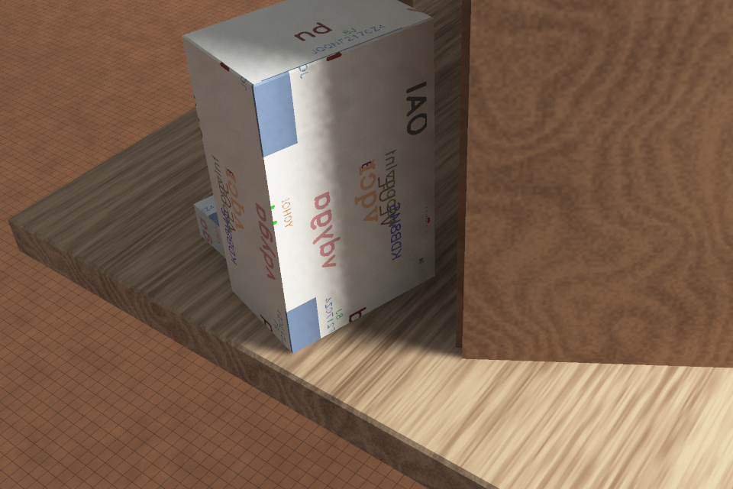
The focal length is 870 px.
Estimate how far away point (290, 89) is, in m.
0.377
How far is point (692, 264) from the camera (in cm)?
40.3
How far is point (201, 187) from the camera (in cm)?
59.1
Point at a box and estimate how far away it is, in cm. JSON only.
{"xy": [320, 157], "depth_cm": 40.7}
